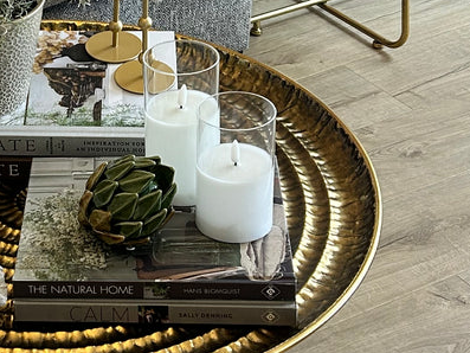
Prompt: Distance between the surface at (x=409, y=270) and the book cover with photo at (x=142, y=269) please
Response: 2.6 ft

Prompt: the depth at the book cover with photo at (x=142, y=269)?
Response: 5.6 ft

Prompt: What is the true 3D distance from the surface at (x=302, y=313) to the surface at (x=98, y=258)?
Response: 0.7 ft

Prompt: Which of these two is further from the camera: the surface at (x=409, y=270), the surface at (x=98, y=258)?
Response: the surface at (x=409, y=270)

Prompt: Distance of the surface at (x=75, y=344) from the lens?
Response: 5.6 ft

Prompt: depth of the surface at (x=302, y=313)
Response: 5.7 ft

